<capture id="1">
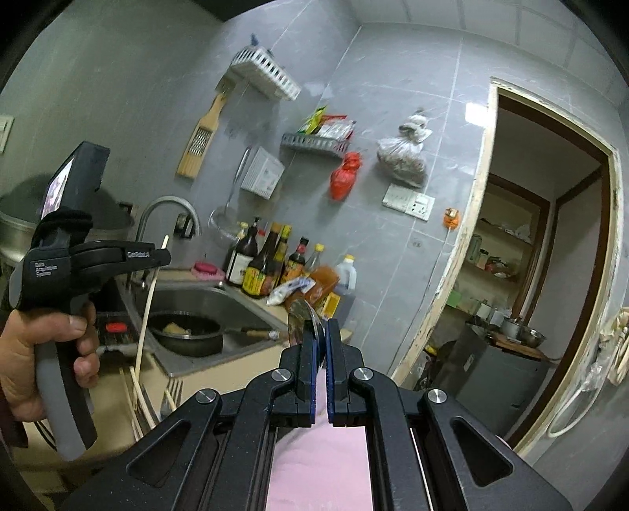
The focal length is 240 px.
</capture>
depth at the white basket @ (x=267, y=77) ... 22.5 inches.
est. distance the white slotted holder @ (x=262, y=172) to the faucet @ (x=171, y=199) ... 16.2 inches.
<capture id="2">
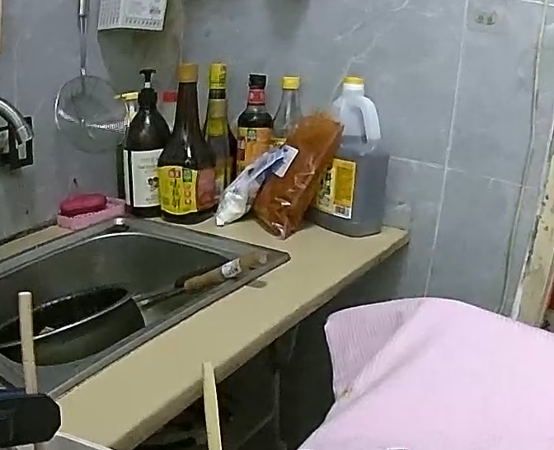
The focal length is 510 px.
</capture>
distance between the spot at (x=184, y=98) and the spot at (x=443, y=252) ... 19.7 inches.
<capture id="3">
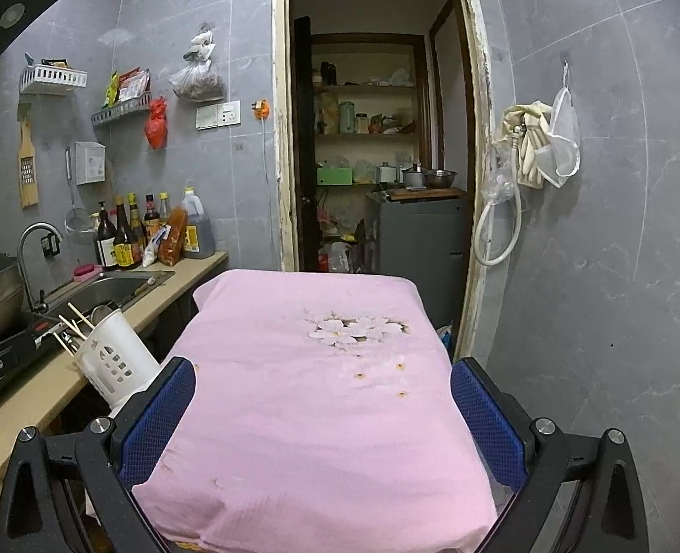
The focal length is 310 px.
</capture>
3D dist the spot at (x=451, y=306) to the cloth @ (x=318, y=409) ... 52.0 inches.
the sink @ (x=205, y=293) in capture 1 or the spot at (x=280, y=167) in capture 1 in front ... The sink @ (x=205, y=293) in capture 1.
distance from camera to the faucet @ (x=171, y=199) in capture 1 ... 18.1 inches.
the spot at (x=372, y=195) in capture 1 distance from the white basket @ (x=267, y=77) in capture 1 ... 21.6 inches.
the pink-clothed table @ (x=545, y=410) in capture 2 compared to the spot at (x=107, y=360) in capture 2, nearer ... The pink-clothed table @ (x=545, y=410) in capture 2.
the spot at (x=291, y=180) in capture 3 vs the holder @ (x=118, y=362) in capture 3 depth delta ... 26.8 inches.
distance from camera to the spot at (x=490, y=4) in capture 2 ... 27.0 inches.
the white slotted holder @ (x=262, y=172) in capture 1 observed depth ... 31.6 inches.
